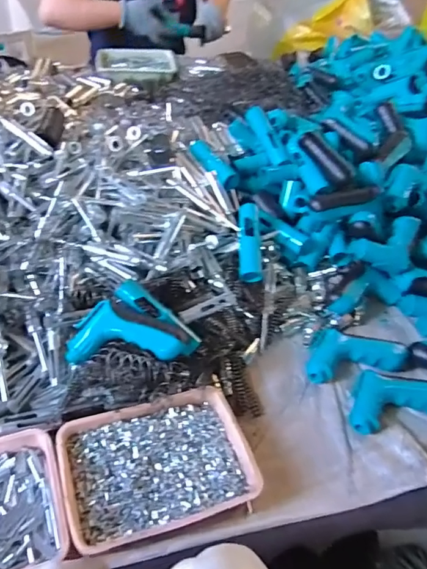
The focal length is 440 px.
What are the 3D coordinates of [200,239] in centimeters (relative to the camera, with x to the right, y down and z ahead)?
(-2.5, -6.8, 67.1)

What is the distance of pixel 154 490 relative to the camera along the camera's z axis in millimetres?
460

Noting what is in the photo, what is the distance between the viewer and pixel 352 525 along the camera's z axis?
51.7 centimetres

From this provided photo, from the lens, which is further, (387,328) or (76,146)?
(387,328)

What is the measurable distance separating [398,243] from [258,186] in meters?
0.237

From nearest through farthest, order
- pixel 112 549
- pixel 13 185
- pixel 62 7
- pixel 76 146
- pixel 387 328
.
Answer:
1. pixel 112 549
2. pixel 13 185
3. pixel 76 146
4. pixel 387 328
5. pixel 62 7

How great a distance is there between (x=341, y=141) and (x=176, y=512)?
0.633 m

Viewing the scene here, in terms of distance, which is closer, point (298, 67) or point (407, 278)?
point (407, 278)

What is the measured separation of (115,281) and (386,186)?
470 mm

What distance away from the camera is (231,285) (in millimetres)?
626

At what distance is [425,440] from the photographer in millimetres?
584

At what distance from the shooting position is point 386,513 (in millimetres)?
516

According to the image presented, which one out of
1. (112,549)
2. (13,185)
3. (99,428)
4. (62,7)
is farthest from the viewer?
(62,7)

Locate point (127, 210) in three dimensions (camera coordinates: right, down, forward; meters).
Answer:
(-0.124, -0.103, 0.609)

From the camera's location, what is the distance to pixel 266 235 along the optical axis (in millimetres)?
685

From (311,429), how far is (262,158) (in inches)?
19.07

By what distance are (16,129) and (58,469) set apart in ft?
1.518

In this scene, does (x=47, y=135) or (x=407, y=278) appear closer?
(x=47, y=135)

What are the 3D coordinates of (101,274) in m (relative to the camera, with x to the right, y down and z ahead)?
(-0.154, -0.013, 0.578)

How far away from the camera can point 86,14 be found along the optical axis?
1223 mm

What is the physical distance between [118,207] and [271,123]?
359 millimetres

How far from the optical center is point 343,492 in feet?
1.724

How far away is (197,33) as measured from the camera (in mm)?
1376
